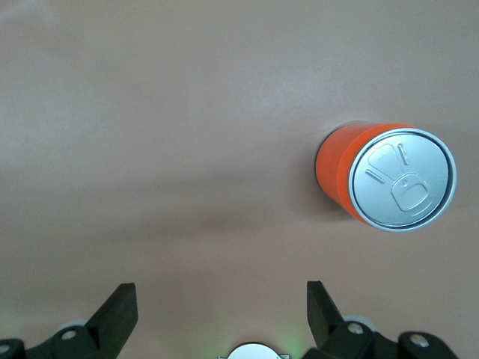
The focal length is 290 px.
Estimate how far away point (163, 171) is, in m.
0.660
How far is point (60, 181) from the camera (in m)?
0.674
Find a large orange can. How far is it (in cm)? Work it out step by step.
Pixel: (390, 173)
Edge pixels: (367, 224), (404, 123)
Span in pixels = √((404 - 367)² + (224 - 123)²) = 108 px
True span ≈ 16.6 cm
Depth = focal length × true span / span in pixels = 290 × 16.6 / 108 = 44.6 cm
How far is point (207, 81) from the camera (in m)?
0.619
